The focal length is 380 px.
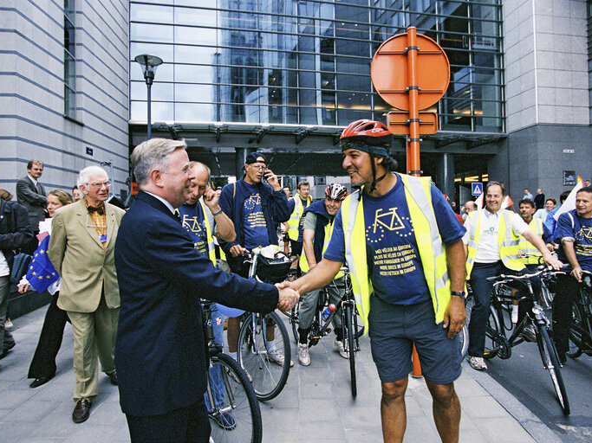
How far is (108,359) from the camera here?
372 cm

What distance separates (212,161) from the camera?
24794 mm

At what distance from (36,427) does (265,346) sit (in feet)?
6.43

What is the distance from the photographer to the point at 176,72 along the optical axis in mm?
19159

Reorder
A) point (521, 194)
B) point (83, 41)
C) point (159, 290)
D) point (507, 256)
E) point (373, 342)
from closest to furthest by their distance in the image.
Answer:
1. point (159, 290)
2. point (373, 342)
3. point (507, 256)
4. point (83, 41)
5. point (521, 194)

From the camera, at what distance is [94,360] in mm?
3407

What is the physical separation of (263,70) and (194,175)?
62.6 feet

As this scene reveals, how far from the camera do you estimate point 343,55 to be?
857 inches

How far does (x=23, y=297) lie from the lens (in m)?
6.15

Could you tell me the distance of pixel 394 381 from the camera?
237cm

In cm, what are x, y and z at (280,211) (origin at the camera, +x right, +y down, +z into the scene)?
(-18, -12, 443)

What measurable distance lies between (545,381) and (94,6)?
16.0m

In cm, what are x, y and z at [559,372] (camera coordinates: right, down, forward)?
(227, 131, 338)

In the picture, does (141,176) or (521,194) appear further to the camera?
(521,194)

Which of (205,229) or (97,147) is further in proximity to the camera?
(97,147)

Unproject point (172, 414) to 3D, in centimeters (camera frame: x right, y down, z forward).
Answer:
(-59, 92, 180)

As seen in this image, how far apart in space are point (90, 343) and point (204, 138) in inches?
697

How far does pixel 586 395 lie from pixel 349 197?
324cm

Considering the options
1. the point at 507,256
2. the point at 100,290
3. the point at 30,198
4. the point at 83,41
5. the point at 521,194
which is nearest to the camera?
the point at 100,290

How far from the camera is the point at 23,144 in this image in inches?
346

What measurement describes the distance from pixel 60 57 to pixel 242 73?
35.8 feet

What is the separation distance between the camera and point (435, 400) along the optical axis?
2452mm

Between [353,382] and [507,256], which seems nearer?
[353,382]
